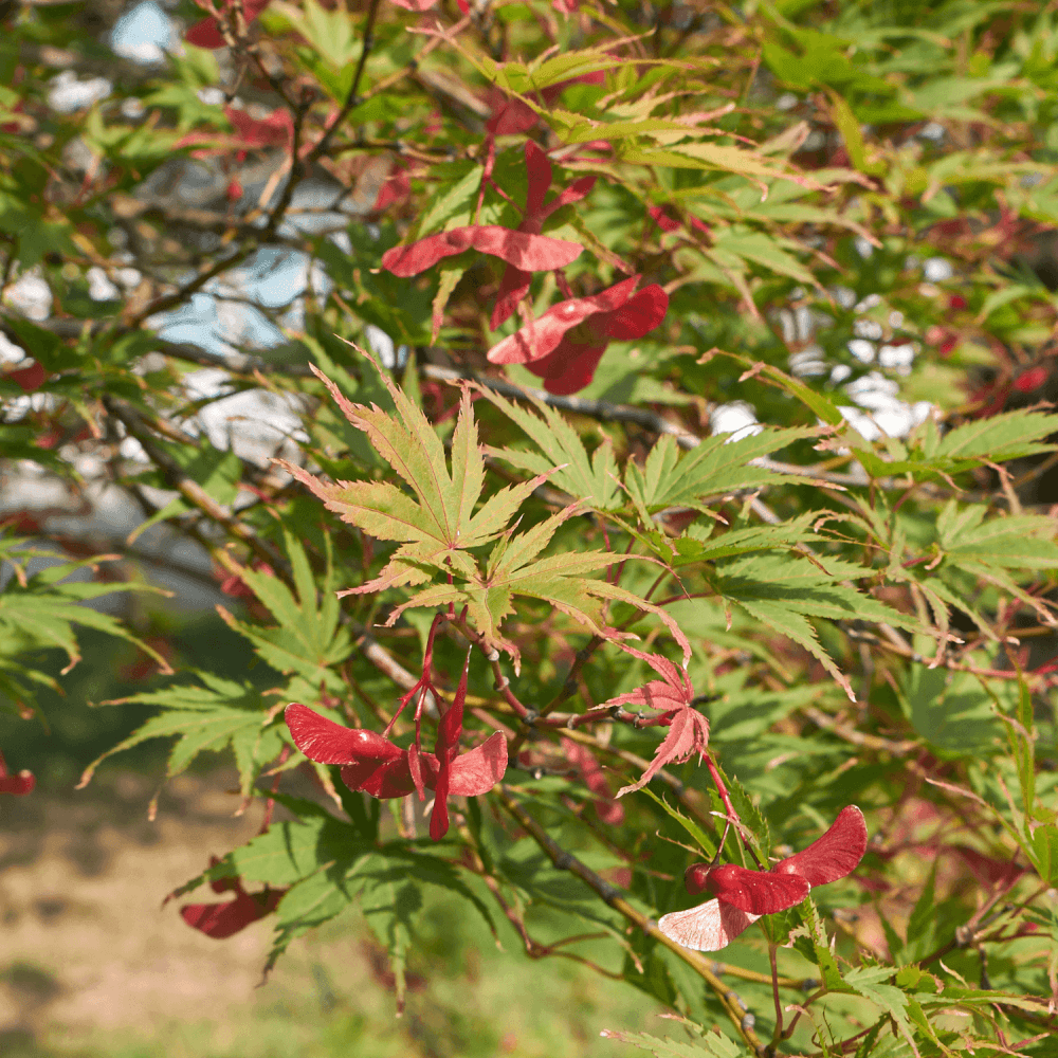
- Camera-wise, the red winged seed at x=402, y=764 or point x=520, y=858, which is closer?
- the red winged seed at x=402, y=764
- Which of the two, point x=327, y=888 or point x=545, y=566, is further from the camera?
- point x=327, y=888
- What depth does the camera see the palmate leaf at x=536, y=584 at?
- 170mm
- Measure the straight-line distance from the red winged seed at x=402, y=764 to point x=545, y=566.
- 41mm
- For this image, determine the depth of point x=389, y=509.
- 170mm
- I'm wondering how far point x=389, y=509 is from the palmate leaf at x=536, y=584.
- 26mm
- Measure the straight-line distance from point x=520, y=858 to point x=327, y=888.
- 48mm
